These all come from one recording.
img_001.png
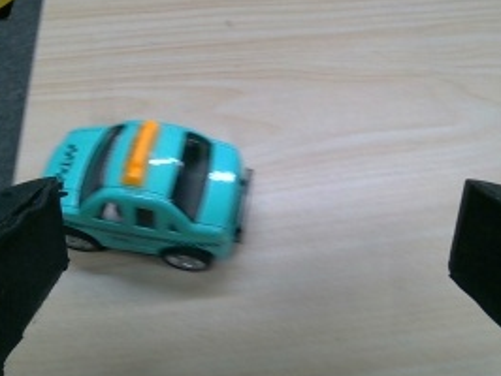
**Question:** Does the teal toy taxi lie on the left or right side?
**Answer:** left

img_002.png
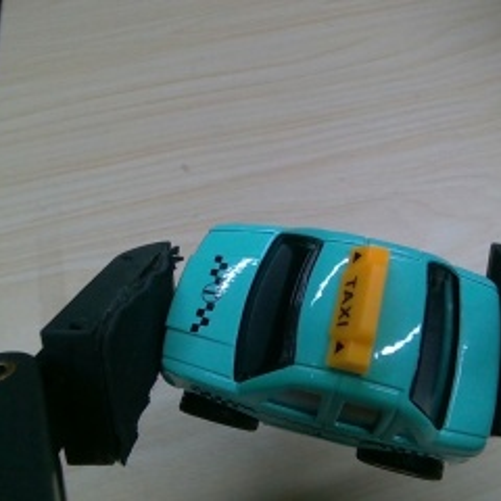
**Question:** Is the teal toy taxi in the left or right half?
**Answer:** right

